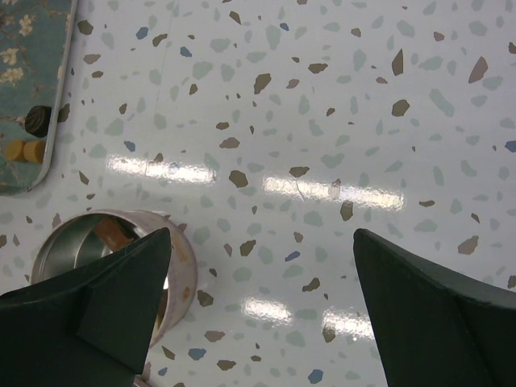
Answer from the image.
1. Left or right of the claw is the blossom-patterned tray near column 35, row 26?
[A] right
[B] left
B
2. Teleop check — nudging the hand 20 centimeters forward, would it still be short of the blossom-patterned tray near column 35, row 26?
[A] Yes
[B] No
A
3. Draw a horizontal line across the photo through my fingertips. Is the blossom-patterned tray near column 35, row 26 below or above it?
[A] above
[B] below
A
